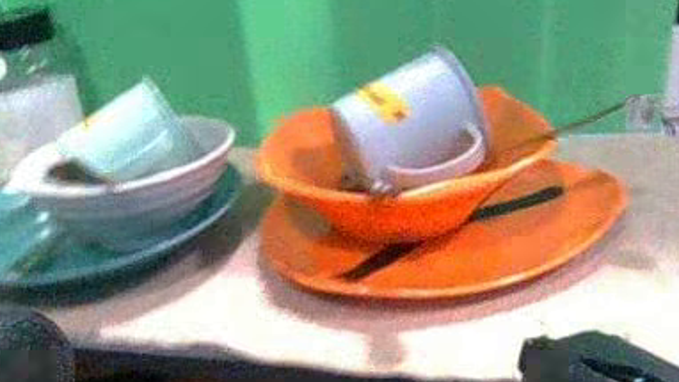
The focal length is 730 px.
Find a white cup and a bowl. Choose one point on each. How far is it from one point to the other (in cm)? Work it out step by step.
White cup: at (402, 123), depth ≈ 43.0 cm
Bowl: at (301, 160), depth ≈ 48.4 cm
Difference in the image plane ≈ 5.7 cm
Depth difference = 48.4 − 43.0 = 5.4 cm
Straight-line distance = √(difference in the image plane² + depth difference²) = √(5.7² + 5.4²) = 7.9 cm
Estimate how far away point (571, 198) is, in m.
0.448
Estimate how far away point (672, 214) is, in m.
0.434
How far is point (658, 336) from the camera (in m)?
0.337
